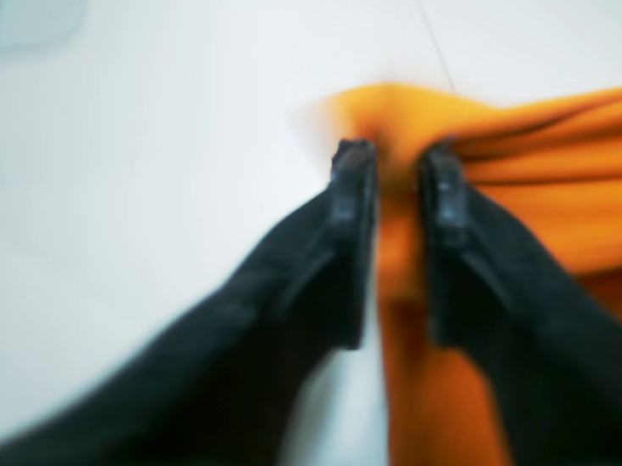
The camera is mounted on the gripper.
- Say the depth of the surface at (385, 38).
- 0.355 m.
- How far are the surface at (135, 261) and the surface at (96, 295) from each other?
- 0.027 m.
- How far off is the surface at (532, 101) from whoever took this picture?
- 0.305 m.
- Report the depth value at the surface at (135, 261).
- 0.297 m.
- Tell me the distance from the viewpoint to the surface at (86, 339).
- 0.280 m.
- What's the depth to the surface at (53, 360)?
- 0.277 m.
